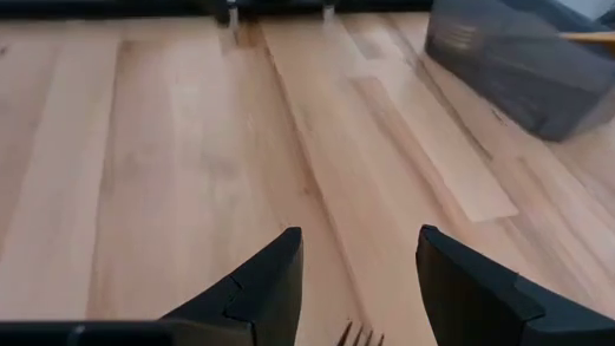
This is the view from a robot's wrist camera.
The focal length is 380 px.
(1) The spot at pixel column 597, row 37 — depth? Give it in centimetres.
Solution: It's 30.8 centimetres away.
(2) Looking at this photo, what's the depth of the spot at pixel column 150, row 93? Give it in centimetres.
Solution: That's 32.0 centimetres.
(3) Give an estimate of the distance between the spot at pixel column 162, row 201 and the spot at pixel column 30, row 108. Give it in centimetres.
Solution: My estimate is 14.3 centimetres.
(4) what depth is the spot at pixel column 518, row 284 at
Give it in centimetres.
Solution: Estimated at 7.0 centimetres.
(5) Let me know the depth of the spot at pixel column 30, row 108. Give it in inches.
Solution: I'd say 11.7 inches.
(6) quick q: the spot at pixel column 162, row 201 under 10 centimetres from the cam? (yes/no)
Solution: No
